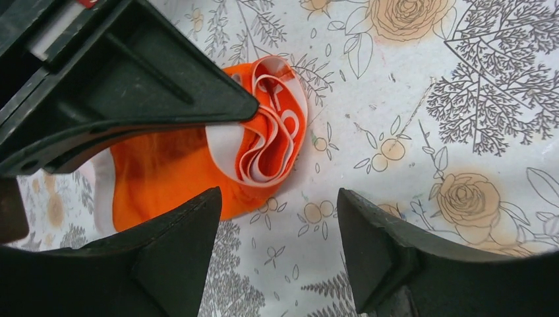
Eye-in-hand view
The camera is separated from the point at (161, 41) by 142 mm.
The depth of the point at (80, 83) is 132 mm.
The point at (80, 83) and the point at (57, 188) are 278 mm apart.
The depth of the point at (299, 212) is 182 mm.
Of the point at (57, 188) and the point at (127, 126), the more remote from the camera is the point at (57, 188).
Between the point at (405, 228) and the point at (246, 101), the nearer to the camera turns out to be the point at (405, 228).
